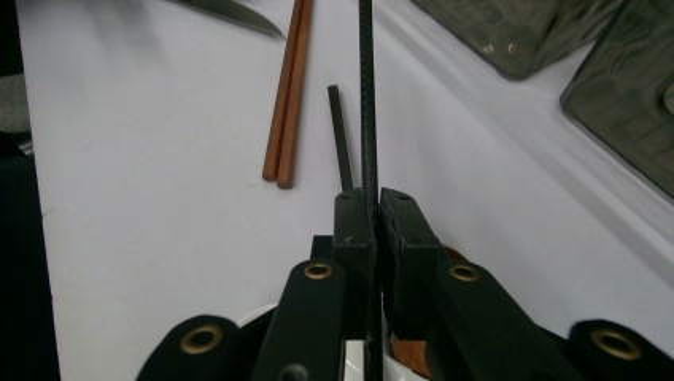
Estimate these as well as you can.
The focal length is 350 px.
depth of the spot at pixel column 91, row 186 19.5 centimeters.
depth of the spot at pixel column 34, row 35 27.7 centimeters.
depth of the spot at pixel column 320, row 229 16.4 centimeters.
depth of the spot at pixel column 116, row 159 20.3 centimeters.
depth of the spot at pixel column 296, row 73 20.9 centimeters.
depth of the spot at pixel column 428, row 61 20.7 centimeters.
